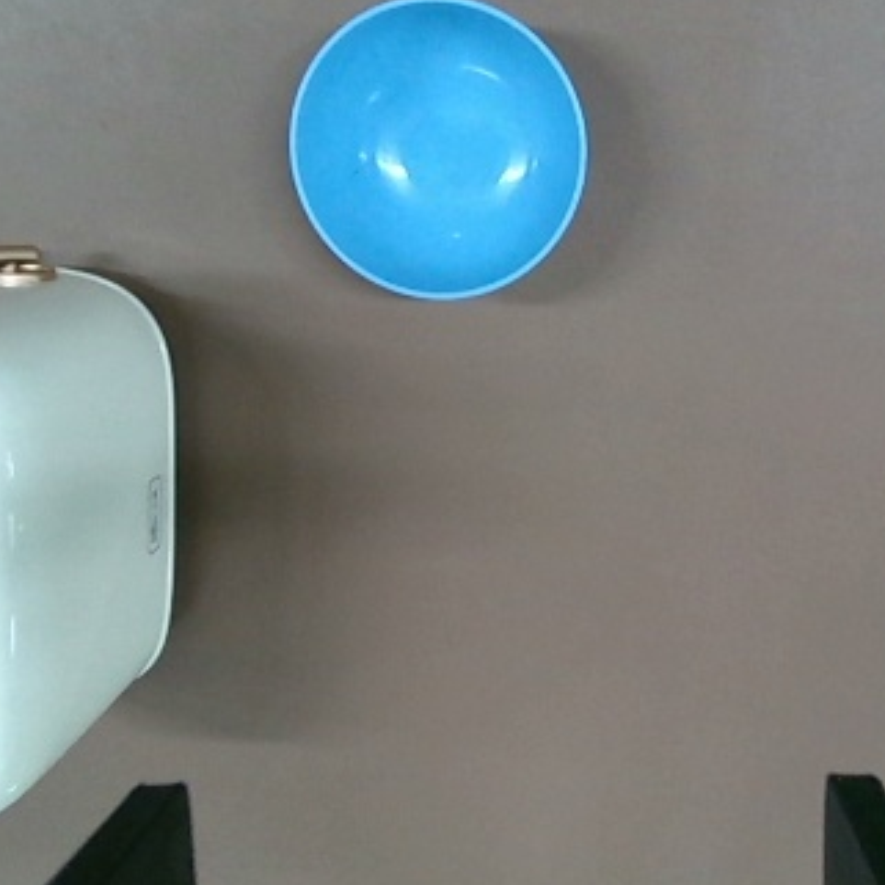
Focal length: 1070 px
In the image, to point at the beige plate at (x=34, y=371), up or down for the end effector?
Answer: no beige plate visible
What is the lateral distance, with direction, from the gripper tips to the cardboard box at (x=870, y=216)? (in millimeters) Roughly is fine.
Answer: no cardboard box in view
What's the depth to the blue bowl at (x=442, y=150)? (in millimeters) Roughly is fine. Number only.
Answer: 522
